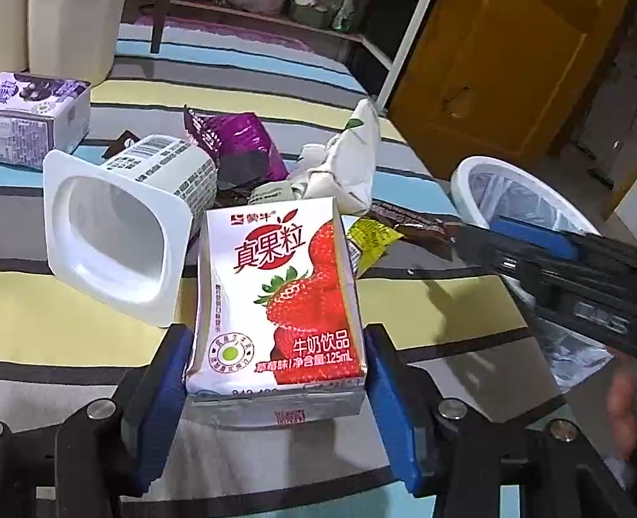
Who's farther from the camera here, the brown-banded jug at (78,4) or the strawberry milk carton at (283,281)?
The brown-banded jug.
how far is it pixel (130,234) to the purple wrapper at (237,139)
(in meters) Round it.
0.09 m.
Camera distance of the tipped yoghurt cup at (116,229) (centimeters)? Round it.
14 cm.
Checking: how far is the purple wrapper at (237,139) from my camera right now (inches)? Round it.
8 in.
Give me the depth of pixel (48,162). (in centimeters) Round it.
11 cm.
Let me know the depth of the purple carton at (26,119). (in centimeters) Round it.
15 cm.
